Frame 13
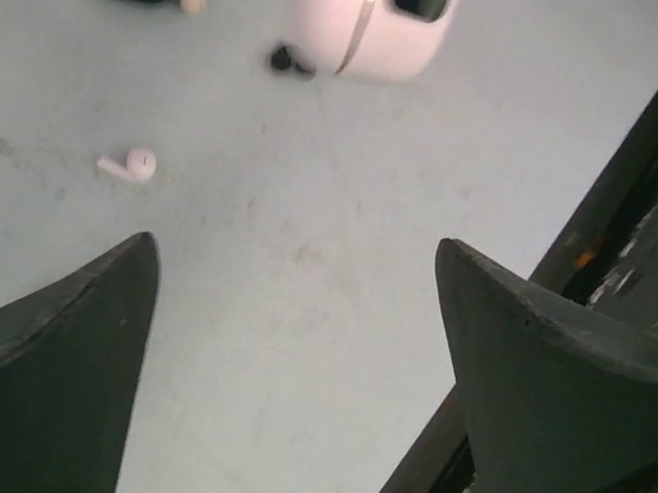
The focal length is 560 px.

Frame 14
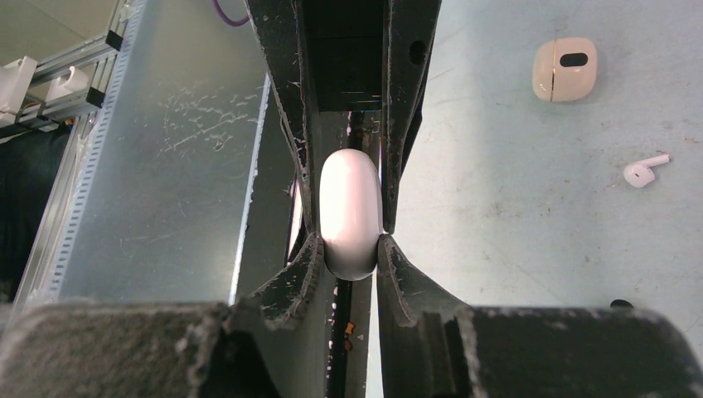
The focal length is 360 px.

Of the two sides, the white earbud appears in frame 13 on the left.
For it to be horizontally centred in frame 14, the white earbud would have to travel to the left.
